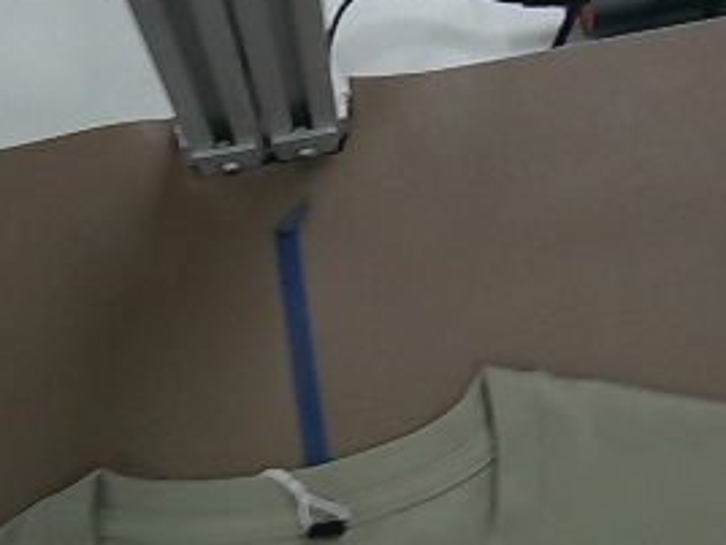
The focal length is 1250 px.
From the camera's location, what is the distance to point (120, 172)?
0.535 metres

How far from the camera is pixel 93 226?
20.88 inches

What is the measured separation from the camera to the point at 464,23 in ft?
2.172

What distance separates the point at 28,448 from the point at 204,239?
112 mm

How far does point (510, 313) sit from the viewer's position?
20.21 inches

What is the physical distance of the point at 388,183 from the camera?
53.1 cm

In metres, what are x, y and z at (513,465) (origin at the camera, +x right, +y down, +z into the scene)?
(0.060, 0.076, 0.494)

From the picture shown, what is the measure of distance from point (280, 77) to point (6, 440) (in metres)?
0.186

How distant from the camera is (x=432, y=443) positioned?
499mm

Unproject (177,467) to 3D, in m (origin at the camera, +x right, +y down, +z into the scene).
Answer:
(-0.075, 0.079, 0.501)

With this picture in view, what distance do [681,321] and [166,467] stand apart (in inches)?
8.53

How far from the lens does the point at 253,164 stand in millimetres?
524

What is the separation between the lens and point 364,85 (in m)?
0.543

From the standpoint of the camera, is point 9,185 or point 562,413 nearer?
point 562,413

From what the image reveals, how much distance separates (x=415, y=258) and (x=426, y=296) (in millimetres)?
17

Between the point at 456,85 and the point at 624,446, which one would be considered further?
the point at 456,85

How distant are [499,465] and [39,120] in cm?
31.9

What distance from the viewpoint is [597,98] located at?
53.9 centimetres

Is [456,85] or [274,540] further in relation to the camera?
[456,85]

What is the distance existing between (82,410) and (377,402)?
4.77 inches

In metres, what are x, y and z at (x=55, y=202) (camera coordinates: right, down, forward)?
(-0.131, -0.030, 0.534)
